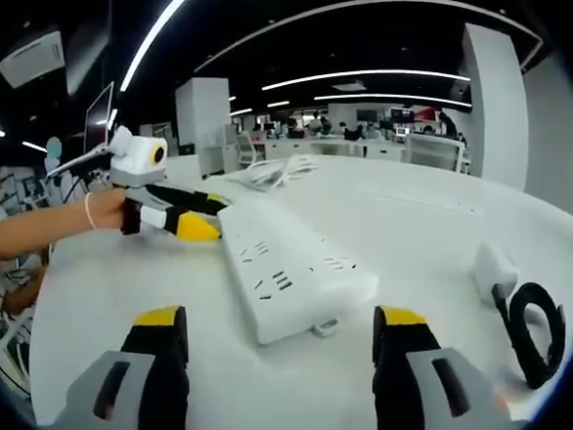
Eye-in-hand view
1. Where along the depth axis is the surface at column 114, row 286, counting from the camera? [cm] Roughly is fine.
15 centimeters
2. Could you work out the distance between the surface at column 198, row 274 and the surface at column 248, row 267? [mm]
71 millimeters
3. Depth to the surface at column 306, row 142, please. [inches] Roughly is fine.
103 inches
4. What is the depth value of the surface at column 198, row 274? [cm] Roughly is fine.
19 centimeters
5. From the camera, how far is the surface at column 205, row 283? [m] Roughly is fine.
0.18 meters
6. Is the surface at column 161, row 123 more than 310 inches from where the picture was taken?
Nope
